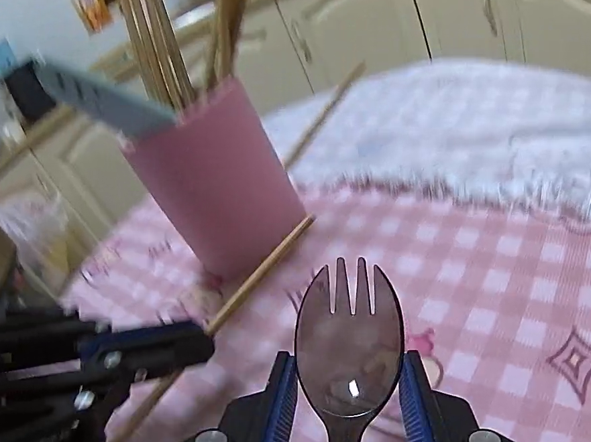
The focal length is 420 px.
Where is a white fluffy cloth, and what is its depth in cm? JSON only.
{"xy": [463, 130], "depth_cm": 28.7}
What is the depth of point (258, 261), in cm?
25.4
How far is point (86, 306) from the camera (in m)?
0.300
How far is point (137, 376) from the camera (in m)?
0.147
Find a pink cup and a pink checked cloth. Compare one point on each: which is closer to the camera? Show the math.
Pink cup: pixel (212, 169), depth ~ 20.9 cm
Pink checked cloth: pixel (581, 342), depth ~ 15.5 cm
Comparison: 15.5 < 20.9
Closer to the camera: pink checked cloth
